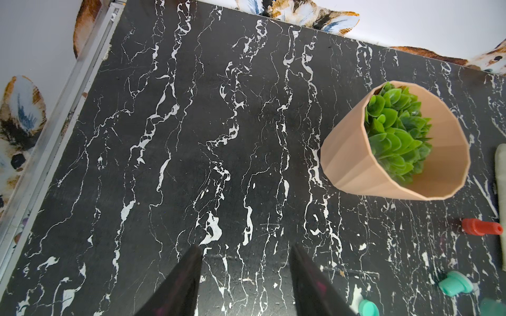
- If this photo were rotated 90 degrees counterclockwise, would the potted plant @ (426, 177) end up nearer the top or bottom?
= top
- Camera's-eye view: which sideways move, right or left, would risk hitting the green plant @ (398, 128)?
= right
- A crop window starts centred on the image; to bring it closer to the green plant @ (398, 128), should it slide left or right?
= right
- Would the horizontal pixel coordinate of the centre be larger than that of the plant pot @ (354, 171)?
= no
